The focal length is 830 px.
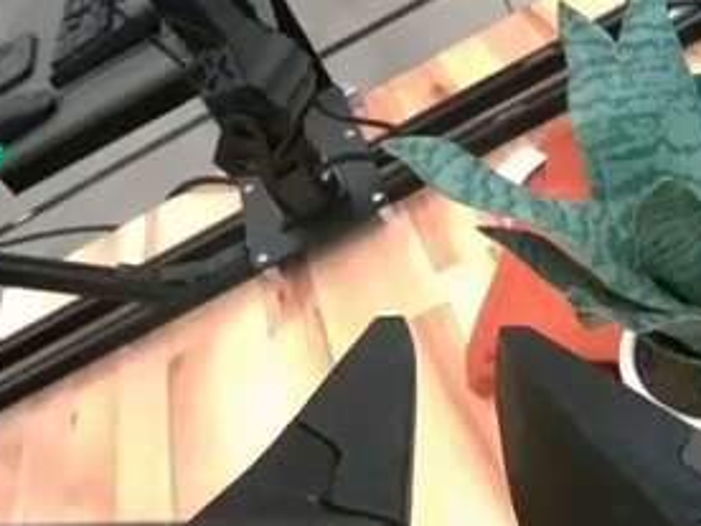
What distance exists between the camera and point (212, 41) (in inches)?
23.10

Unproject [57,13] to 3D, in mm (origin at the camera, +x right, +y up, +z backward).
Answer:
(-446, 380, -1235)

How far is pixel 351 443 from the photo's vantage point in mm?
71

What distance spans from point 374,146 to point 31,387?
14.89 inches

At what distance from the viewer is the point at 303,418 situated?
3.02 inches

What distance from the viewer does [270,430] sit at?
1.932 feet

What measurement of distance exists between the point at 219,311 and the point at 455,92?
0.933ft

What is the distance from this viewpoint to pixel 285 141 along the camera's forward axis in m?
0.628

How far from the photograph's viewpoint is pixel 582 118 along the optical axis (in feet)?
1.187

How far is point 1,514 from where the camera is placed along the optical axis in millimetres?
657

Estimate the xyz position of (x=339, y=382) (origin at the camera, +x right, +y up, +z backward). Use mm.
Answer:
(-1, -12, -85)

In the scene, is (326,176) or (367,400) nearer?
(367,400)

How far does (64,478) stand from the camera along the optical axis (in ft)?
2.137

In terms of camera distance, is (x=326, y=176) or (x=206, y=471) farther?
(x=326, y=176)

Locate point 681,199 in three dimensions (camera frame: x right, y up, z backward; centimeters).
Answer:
(11.8, 2.3, -29.0)

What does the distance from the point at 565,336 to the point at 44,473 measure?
43.2 cm

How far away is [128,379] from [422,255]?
27.1 cm

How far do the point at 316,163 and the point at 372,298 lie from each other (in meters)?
0.125

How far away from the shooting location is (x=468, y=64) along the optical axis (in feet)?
2.563

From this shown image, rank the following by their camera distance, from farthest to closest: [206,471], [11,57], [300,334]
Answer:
[11,57] → [300,334] → [206,471]

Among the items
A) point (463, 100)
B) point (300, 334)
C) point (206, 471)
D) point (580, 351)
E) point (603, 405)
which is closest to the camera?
point (603, 405)

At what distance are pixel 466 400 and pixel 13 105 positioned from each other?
75.5 centimetres

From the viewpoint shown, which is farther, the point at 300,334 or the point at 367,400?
the point at 300,334
